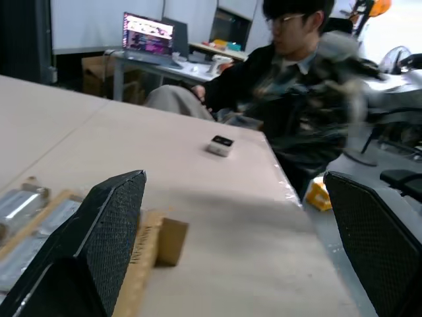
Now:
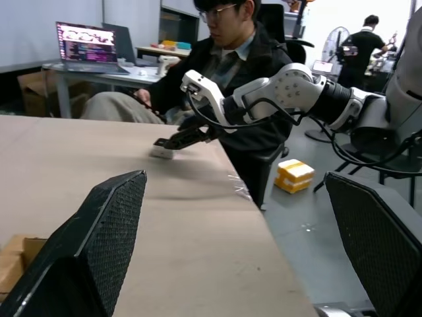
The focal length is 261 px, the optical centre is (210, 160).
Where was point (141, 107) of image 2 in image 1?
[197, 104]
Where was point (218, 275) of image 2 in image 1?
[272, 273]
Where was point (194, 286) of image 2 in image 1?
[251, 279]
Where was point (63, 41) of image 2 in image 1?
[127, 31]
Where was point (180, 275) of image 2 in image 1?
[238, 267]
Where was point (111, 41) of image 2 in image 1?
[169, 35]
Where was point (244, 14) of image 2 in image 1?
[311, 25]
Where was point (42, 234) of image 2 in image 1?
hidden
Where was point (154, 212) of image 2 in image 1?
[213, 205]
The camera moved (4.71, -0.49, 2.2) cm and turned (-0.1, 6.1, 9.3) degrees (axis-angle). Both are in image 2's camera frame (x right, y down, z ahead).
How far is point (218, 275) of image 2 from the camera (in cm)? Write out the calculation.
Same point in image 1: (272, 273)
Lens distortion: small
Corrected for the turn = (272, 273) rotated by (0.1, -6.1, -9.3) degrees = (260, 261)
Parallax in x = 260 − 218 = 42 px
Pixels from centre = 260 − 210 = 50 px
Depth = (focal length × move right − pixels from centre × move ahead) / parallax = (261 × 4.71 − 50 × 2.2) / 42 = (1229.31 − 110) / 42 = 1119.31 / 42 = 26.7 cm
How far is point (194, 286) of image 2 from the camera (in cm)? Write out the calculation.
Same point in image 1: (251, 279)
Lens distortion: small
Corrected for the turn = (251, 279) rotated by (0.1, -6.1, -9.3) degrees = (241, 271)
Parallax in x = 241 − 194 = 47 px
Pixels from centre = 241 − 210 = 31 px
Depth = (focal length × move right − pixels from centre × move ahead) / parallax = (261 × 4.71 − 31 × 2.2) / 47 = (1229.31 − 68.2) / 47 = 1161.11 / 47 = 24.7 cm
